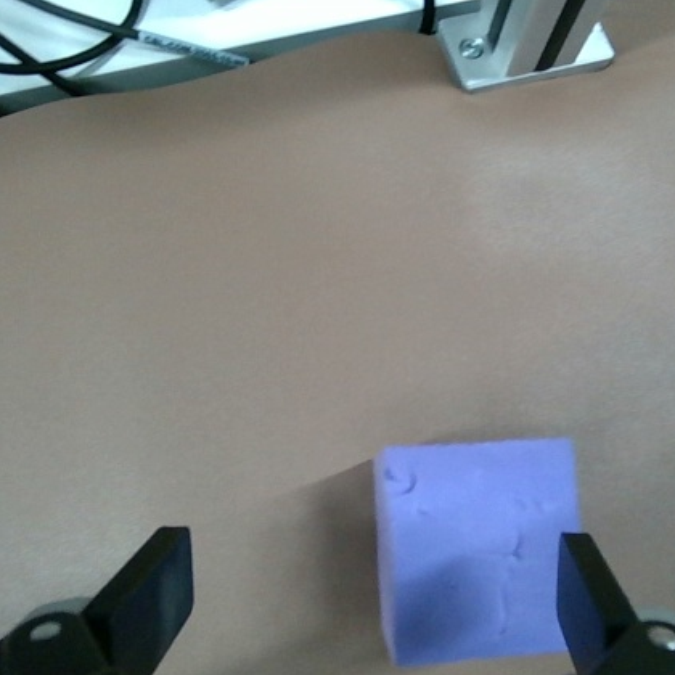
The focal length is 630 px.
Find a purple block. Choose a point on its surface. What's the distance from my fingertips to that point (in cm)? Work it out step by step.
Where the fingertips would meet: pixel (375, 563), depth ≈ 16.4 cm
Purple block: pixel (471, 515), depth ≈ 18.8 cm
Ahead = object depth - fingertip depth = 18.8 - 16.4 = 2.4 cm
Right of the fingertips ≈ 2.7 cm
Down from the fingertips ≈ -0.6 cm
Straight-line distance = √(ahead² + right² + down²) = √(2.4² + 2.7² + (-0.6)²) = 3.7 cm
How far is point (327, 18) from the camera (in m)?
0.31
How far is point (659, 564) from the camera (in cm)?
24.8
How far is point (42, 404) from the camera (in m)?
0.24
